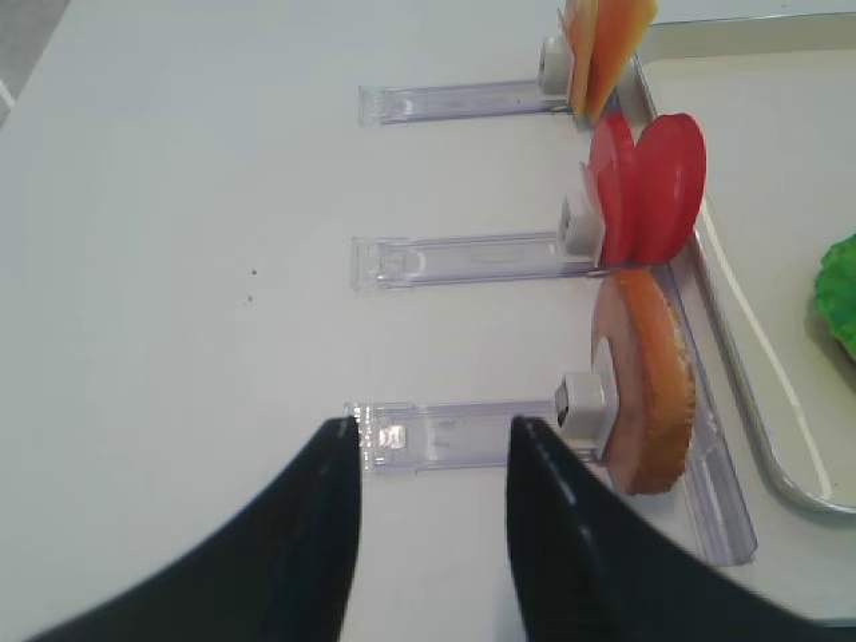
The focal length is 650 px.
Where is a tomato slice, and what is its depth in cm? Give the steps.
Pixel: (670, 150)
Opposite edges: (666, 261), (672, 115)
Apparent size = √((672 - 666)² + (261 - 115)²) = 146 px
Real size ≈ 7.5 cm
Depth = focal length × real size / apparent size = 650 × 7.5 / 146 = 33.4 cm
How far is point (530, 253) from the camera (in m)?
0.397
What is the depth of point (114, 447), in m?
0.340
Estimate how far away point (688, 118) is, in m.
0.335
